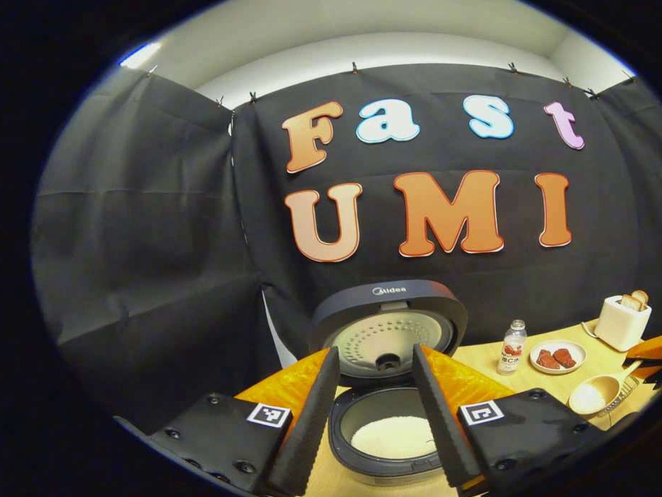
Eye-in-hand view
Camera-to-rice cooker at column 387, row 324 range? About 11.9 inches
Please estimate how far point column 307, row 254 lies from the rice cooker at column 387, row 324. About 27.6 inches
What's the z-distance of point column 455, row 380 from the camera? About 3.3 inches
Distance from camera to point column 309, row 232: does it exceed 60 inches? No
For this image, determine the depth of point column 495, row 353. About 21.2 inches
